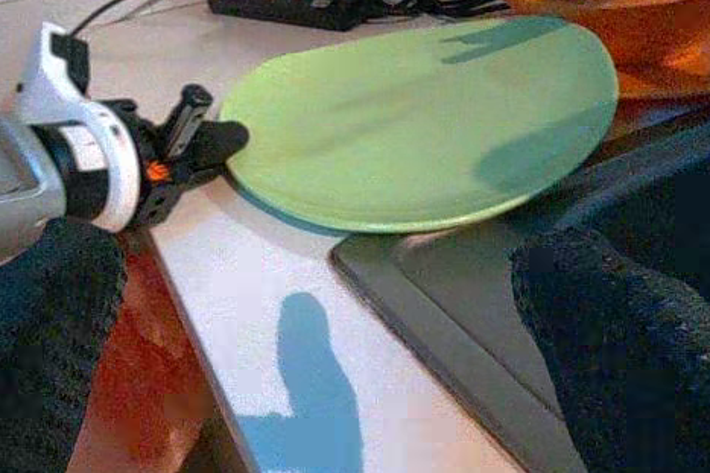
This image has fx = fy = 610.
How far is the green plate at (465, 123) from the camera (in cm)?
32.9
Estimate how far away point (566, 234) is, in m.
0.093
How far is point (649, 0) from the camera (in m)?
0.336
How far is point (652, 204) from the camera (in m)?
0.297
